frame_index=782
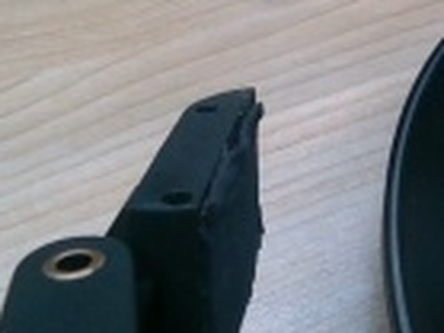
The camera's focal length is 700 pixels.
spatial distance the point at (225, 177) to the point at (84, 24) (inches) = 6
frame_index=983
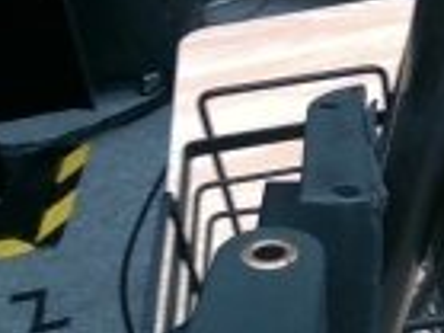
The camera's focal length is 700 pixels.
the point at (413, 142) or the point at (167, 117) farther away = point at (167, 117)
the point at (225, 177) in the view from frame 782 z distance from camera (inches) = 3
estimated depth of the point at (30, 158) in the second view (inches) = 62
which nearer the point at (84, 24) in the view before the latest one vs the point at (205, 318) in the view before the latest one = point at (205, 318) in the view before the latest one
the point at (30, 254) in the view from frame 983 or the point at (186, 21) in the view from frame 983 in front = point at (30, 254) in the view from frame 983
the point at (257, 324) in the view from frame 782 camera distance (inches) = 6
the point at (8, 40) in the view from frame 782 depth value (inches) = 9
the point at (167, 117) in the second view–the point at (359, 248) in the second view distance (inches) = 61
